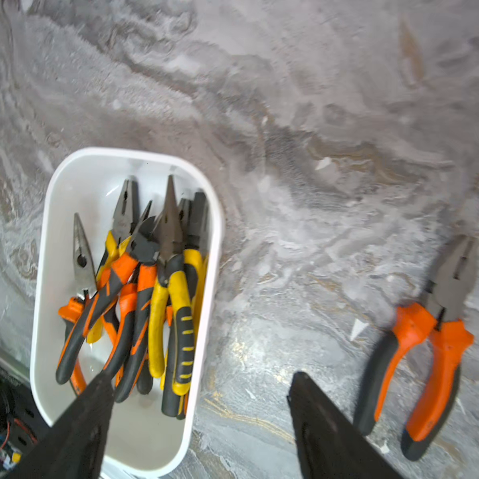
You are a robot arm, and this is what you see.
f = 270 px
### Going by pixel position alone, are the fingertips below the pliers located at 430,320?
yes

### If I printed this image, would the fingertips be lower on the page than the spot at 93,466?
no

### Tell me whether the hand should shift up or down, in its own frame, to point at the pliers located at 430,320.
down

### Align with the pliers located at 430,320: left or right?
right

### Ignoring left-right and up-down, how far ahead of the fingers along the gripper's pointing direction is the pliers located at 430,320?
about 8.9cm

